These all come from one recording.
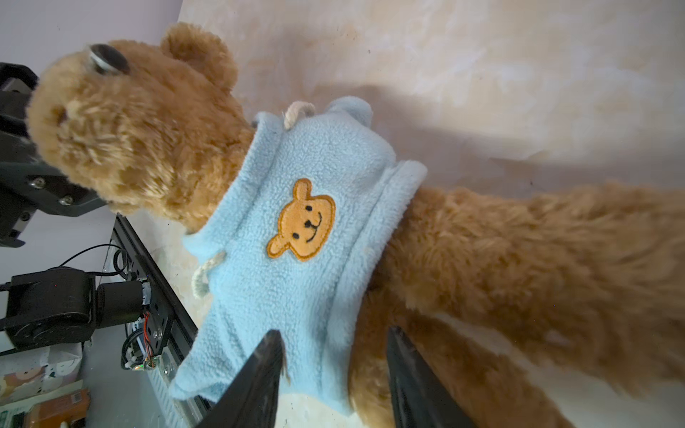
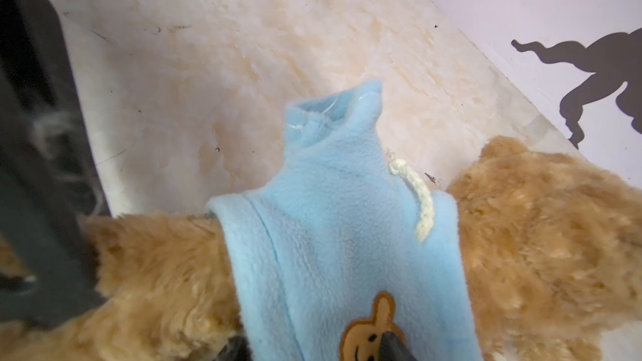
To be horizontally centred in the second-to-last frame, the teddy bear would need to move left.
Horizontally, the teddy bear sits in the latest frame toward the right.
